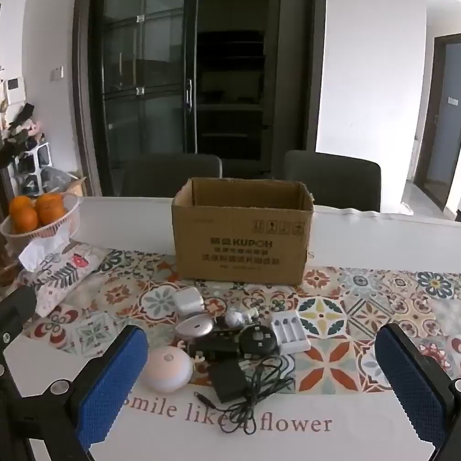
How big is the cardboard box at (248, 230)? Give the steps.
Physical span ≈ 22.1 cm
Edges: (173, 226), (309, 234)
Apparent span = √((309 − 173)² + (234 − 226)²) = 136 px
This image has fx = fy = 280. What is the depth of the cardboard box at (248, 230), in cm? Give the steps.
Distance = focal length × physical span ÷ apparent span = 280 × 22.1 ÷ 136 = 45.5 cm
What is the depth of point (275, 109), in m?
1.63
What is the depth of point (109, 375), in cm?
7.7
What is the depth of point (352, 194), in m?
0.95
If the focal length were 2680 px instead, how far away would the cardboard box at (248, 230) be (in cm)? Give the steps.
Distance = focal length × physical span ÷ apparent span = 2680 × 22.1 ÷ 136 = 435.5 cm
